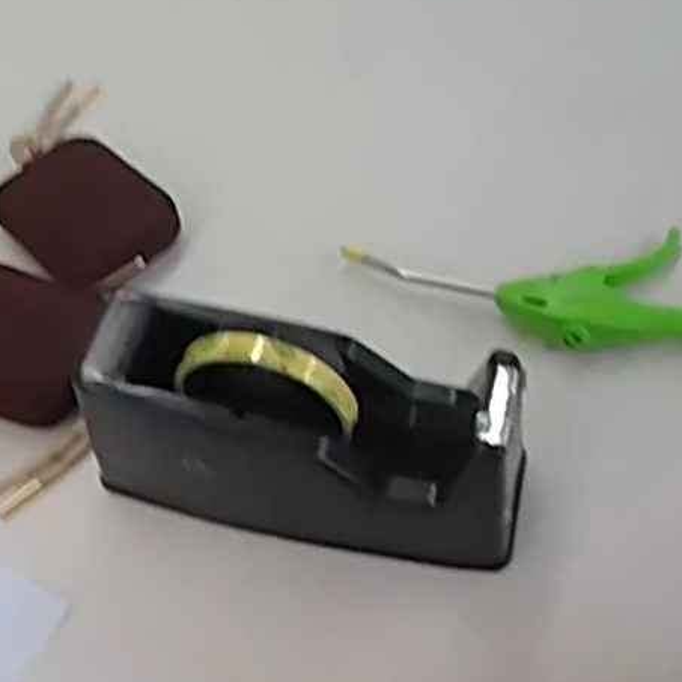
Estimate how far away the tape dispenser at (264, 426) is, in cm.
47.0
